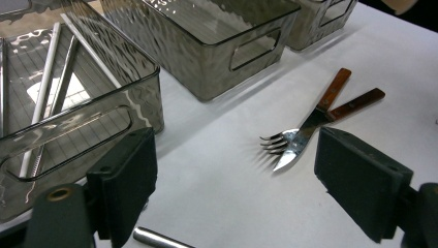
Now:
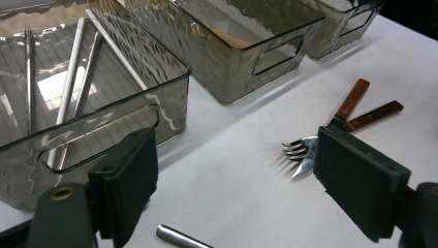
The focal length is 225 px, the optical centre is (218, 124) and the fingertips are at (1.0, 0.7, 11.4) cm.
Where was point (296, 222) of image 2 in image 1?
[277, 216]
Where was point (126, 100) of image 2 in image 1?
[97, 100]
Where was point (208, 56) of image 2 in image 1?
[183, 54]
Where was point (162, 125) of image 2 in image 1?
[137, 125]
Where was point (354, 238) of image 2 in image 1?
[336, 228]
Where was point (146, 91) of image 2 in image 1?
[115, 91]
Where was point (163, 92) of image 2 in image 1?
[134, 91]
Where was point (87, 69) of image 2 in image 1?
[63, 74]
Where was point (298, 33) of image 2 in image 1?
[273, 25]
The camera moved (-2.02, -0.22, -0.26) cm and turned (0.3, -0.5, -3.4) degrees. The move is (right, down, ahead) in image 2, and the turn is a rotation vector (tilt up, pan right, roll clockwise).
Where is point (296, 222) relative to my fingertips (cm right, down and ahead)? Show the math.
Same point in image 1: (277, 216)
Lens distortion: small
Without the rotation = (277, 216) rotated by (-0.3, 0.5, 3.4) degrees = (274, 221)
Shift in x = 274 − 296 = -22 px
Pixels from centre = 274 − 218 = 56 px
Depth = (focal length × move right − pixels from centre × move ahead) ÷ shift = (225 × (-2.02) − 56 × (-0.26)) ÷ (-22) = (-454.5 − (-14.56)) ÷ (-22) = -439.94 ÷ (-22) = 20.0 cm
Right of the camera = (x − centre x) × depth ÷ focal length = (296 − 218) × 20.0 ÷ 225 = 6.9 cm
Down from the camera = (y − centre y) × depth ÷ focal length = (222 − 124) × 20.0 ÷ 225 = 8.7 cm
Offset = (right, down, depth) − fingertips = (6.9, 8.7, 20.0) − (1.0, 0.7, 11.4) = (5.9, 8.0, 8.6) cm
Would the fingertips close on that exact spot? no
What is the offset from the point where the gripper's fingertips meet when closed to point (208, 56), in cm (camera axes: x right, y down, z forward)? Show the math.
Same point in image 1: (183, 54)
Lens distortion: small
Without the rotation = (183, 54) rotated by (-0.3, 0.5, 3.4) degrees = (189, 53)
Shift in x = 189 − 208 = -19 px
Pixels from centre = 189 − 218 = -29 px
Depth = (focal length × move right − pixels from centre × move ahead) ÷ shift = (225 × (-2.02) − (-29) × (-0.26)) ÷ (-19) = (-454.5 − 7.54) ÷ (-19) = -462.04 ÷ (-19) = 24.3 cm
Right of the camera = (x − centre x) × depth ÷ focal length = (208 − 218) × 24.3 ÷ 225 = -1.1 cm
Down from the camera = (y − centre y) × depth ÷ focal length = (56 − 124) × 24.3 ÷ 225 = -7.3 cm
Offset = (right, down, depth) − fingertips = (-1.1, -7.3, 24.3) − (1.0, 0.7, 11.4) = (-2.1, -8.0, 12.9) cm
Would the fingertips close on that exact spot? no
